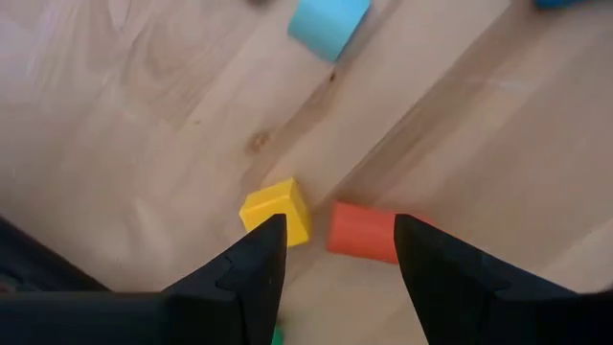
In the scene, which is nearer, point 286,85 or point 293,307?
point 286,85

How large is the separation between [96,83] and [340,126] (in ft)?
0.471

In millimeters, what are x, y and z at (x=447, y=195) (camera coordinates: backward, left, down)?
(-190, -85, 13)

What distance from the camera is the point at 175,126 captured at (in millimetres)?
184

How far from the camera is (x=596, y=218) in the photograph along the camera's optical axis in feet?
0.629

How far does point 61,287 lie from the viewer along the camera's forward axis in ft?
0.657

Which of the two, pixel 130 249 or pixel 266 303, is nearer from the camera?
pixel 266 303

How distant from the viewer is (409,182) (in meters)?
0.189

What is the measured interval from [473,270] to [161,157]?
0.180 m

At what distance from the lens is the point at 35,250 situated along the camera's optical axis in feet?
0.674

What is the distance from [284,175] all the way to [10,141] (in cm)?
17.2

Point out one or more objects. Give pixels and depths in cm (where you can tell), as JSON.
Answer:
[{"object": "yellow cube", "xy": [276, 208]}, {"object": "red block", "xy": [364, 231], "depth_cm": 17.1}]

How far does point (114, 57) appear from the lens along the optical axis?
0.568ft

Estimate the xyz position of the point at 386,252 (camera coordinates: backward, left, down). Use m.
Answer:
(-0.173, -0.043, 0.043)

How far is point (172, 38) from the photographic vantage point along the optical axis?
0.169 meters

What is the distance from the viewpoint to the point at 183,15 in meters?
0.165

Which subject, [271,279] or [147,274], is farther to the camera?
[147,274]

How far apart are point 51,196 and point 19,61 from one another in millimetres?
83
